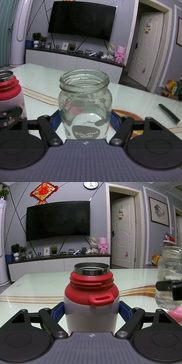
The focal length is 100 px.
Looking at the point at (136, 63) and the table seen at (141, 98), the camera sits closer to the table seen at (141, 98).
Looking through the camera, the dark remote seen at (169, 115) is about 39cm away.
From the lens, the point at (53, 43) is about 182cm away.
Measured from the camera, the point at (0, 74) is 13cm away.
